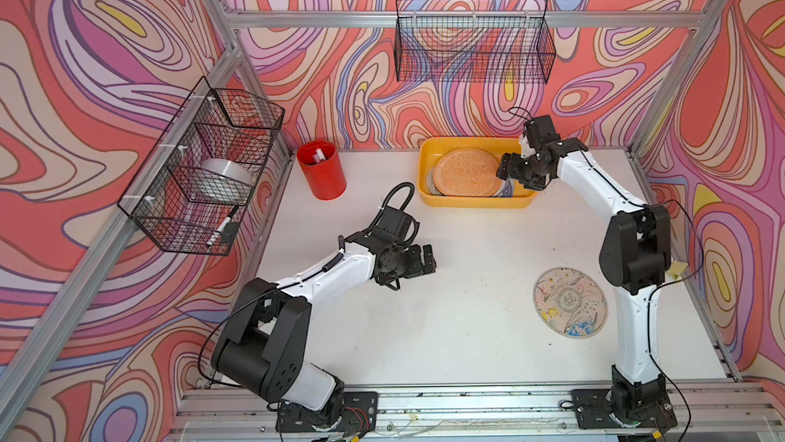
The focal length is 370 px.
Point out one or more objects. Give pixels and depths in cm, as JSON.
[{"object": "silver tape roll in basket", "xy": [219, 180], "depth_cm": 70.9}, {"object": "red cylindrical cup", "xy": [321, 162], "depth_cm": 102.0}, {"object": "beige wave pattern coaster", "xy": [568, 301], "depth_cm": 89.8}]
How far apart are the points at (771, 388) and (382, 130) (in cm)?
115.7
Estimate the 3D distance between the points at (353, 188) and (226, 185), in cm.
43.2
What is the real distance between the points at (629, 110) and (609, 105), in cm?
7.6
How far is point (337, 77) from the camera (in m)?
1.057
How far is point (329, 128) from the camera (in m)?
1.202
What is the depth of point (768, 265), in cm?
74.4
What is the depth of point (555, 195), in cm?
111.9
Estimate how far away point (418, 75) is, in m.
1.058
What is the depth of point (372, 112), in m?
1.159
